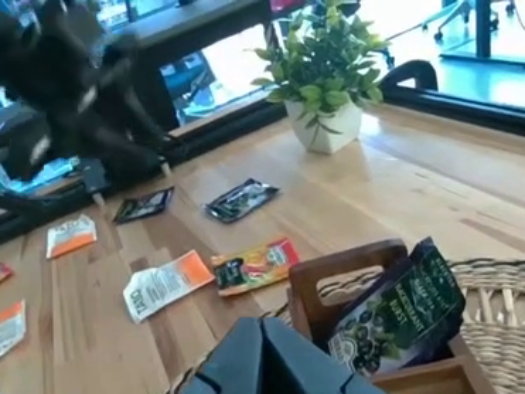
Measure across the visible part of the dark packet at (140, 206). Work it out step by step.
Real size ≈ 7.6 cm
Edge pixels: (116, 213), (169, 199)
Apparent size = √((169 − 116)² + (213 − 199)²) = 55 px
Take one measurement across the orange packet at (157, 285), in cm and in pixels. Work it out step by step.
Real size ≈ 8.3 cm
Edge pixels: (126, 304), (202, 260)
Apparent size = √((202 − 126)² + (304 − 260)²) = 88 px
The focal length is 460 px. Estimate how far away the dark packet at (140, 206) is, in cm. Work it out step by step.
Distance = focal length × real size / apparent size = 460 × 7.6 / 55 = 63.6 cm
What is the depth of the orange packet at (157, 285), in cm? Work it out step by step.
Distance = focal length × real size / apparent size = 460 × 8.3 / 88 = 43.4 cm
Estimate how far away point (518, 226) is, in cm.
35.5
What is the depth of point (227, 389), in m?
0.069
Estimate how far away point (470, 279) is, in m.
0.321
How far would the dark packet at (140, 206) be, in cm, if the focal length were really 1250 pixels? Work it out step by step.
Distance = focal length × real size / apparent size = 1250 × 7.6 / 55 = 172.7 cm
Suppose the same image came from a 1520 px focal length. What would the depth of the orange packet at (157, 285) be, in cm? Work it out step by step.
Distance = focal length × real size / apparent size = 1520 × 8.3 / 88 = 143.4 cm
